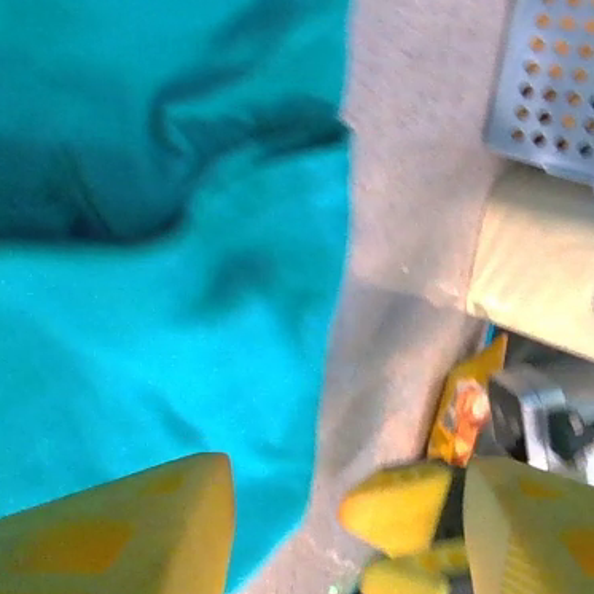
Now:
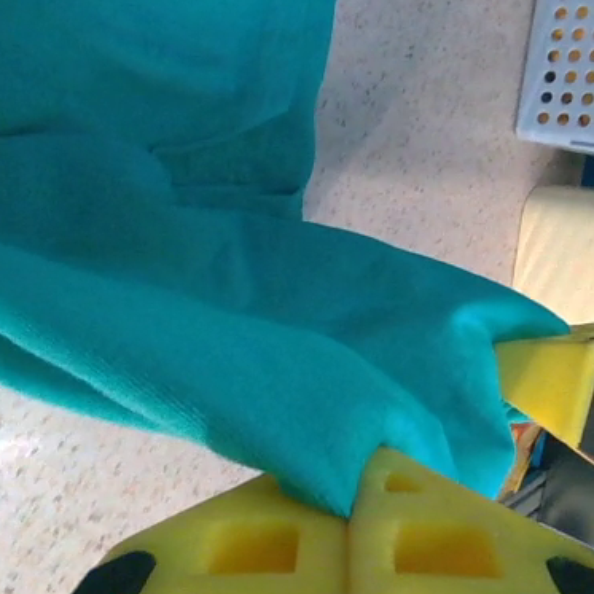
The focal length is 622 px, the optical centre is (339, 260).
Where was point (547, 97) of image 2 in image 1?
[521, 115]
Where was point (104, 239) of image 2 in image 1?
hidden
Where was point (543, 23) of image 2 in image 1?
[522, 27]
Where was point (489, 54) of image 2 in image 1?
[469, 77]
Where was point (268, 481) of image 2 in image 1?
on the gripper
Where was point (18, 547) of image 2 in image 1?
out of view
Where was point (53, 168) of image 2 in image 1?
hidden
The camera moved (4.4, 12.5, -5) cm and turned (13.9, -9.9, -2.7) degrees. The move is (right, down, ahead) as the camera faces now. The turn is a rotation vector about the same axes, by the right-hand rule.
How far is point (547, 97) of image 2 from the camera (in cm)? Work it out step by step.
Match in image 1: (521, 115)
Lens distortion: small
With the camera's turn undone = (521, 115) rotated by (-13.9, 9.9, 2.7) degrees = (643, 276)
Disparity in y = 276 − 97 = 179 px
Pixels from centre = 276 − 260 = 16 px
Depth = (focal length × move down − pixels from centre × move ahead) / disparity = (622 × 12.5 − 16 × (-5)) / 179 = (7775 − (-80)) / 179 = 7855 / 179 = 43.9 cm
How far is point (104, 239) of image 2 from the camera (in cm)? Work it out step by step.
Match in image 1: hidden, so can't triangulate
Depth ≈ 20.0 cm
